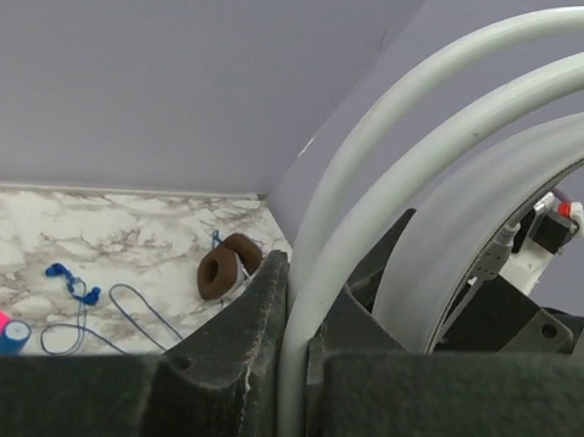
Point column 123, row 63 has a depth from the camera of 700 mm.
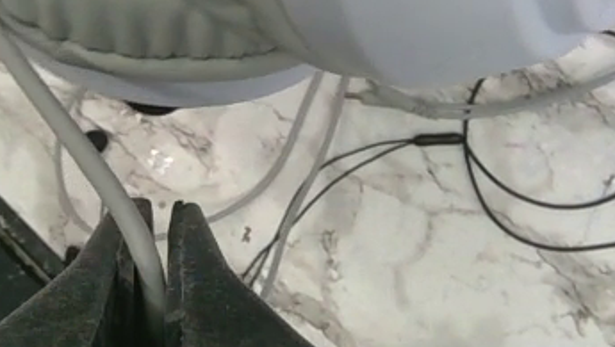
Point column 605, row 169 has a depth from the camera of 434 mm.
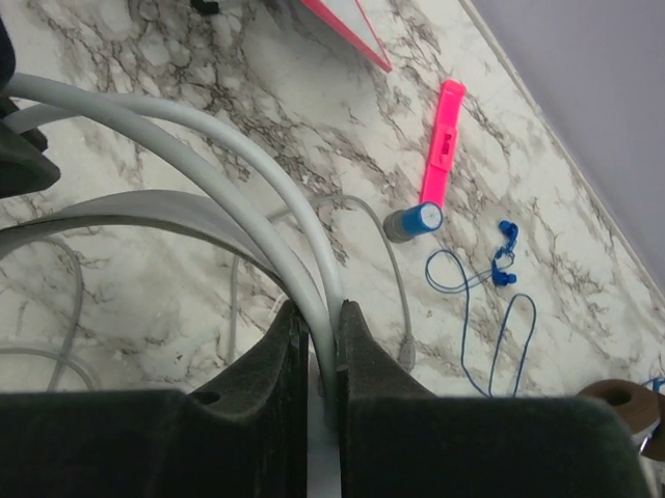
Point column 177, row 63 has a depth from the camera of 409 mm.
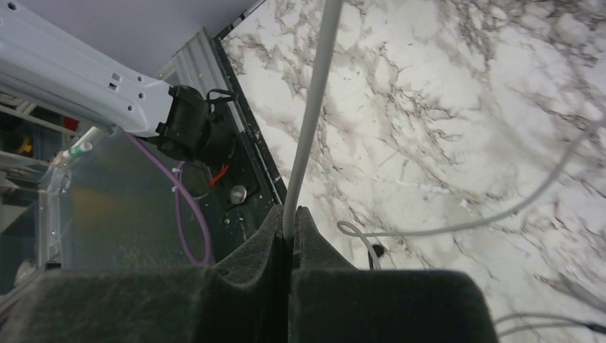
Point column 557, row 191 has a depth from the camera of 291 mm.
